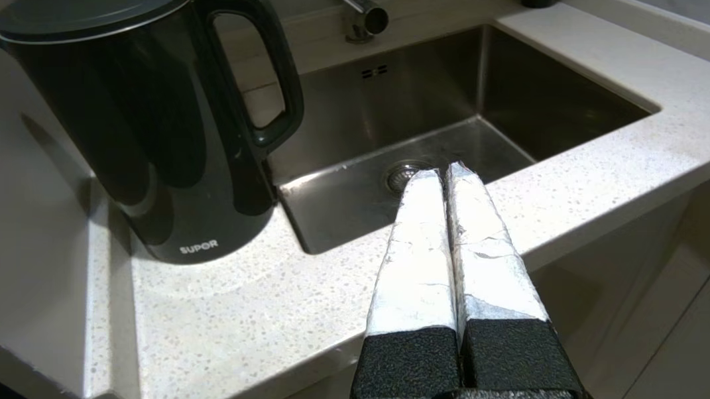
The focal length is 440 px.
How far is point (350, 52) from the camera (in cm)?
76.0
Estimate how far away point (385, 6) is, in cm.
81.3
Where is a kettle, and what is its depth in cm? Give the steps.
Pixel: (145, 113)
Endpoints: (84, 157), (273, 9)
Size in the image = sqrt((273 - 84)^2 + (157 - 9)^2) = 240 px
Actual size: about 18.6 cm
Distance from the camera = focal length * actual size / size in the image = 440 * 18.6 / 240 = 34.1 cm
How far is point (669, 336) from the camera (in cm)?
72.4
